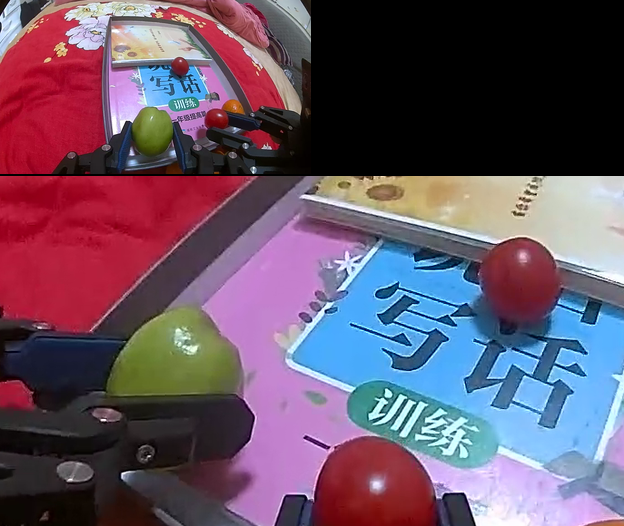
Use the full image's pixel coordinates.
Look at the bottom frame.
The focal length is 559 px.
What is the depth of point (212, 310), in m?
0.219
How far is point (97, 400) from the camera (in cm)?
12.1
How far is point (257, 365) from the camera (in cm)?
19.9
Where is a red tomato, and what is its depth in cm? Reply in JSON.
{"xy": [374, 502], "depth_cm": 10.8}
